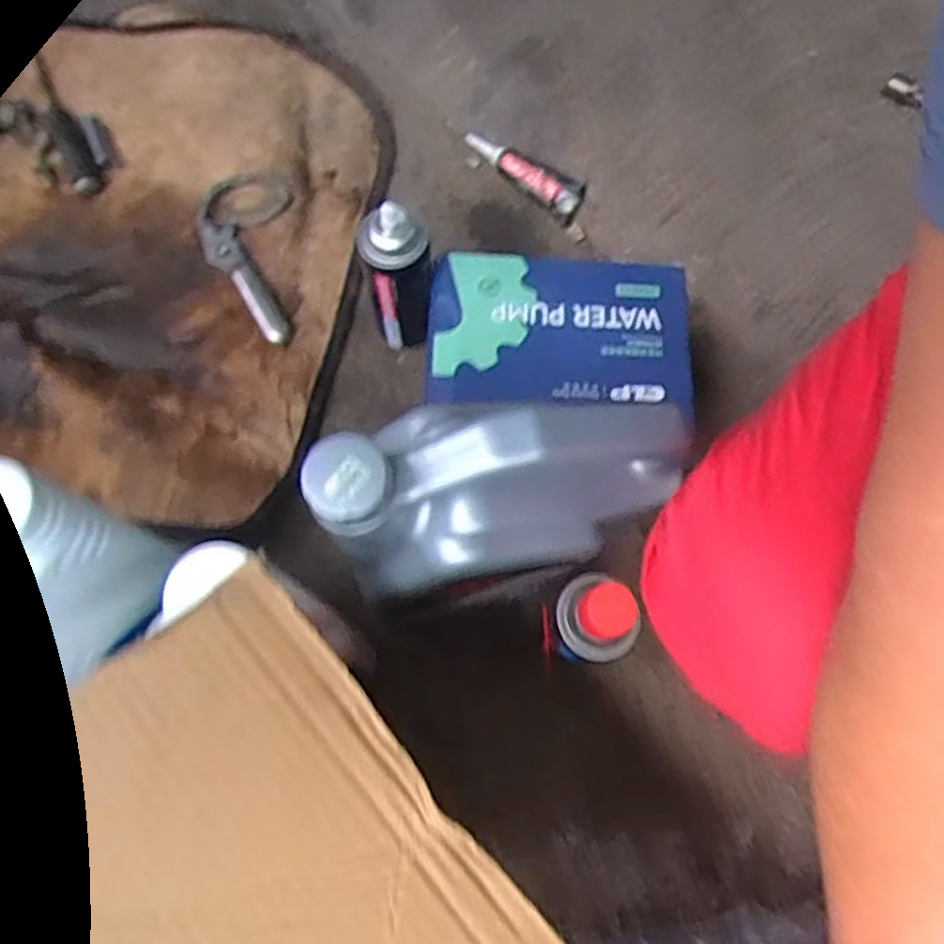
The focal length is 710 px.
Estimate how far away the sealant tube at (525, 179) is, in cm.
75.6
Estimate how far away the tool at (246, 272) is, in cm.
73.5
